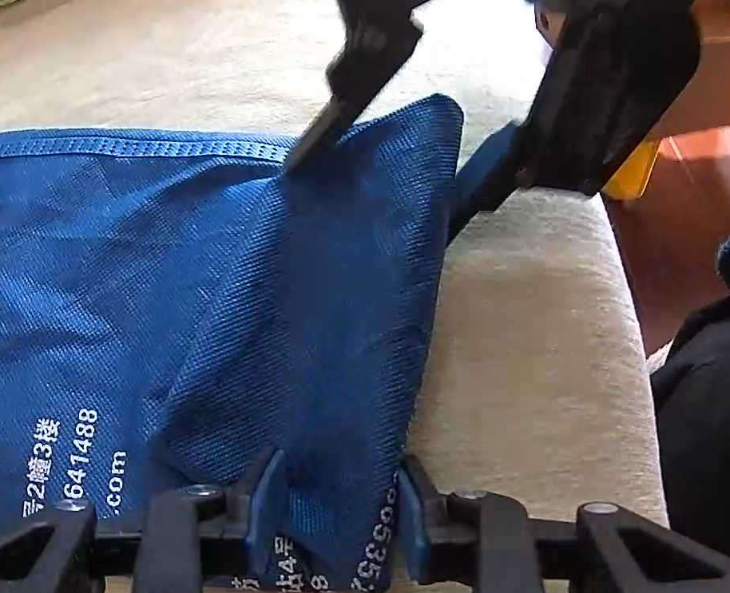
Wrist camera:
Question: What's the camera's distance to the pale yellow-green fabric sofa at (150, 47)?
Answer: 12.2 inches

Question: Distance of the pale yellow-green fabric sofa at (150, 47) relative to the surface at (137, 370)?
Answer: 9.1 inches

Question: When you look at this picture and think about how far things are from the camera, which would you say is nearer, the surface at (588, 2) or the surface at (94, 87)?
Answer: the surface at (588, 2)

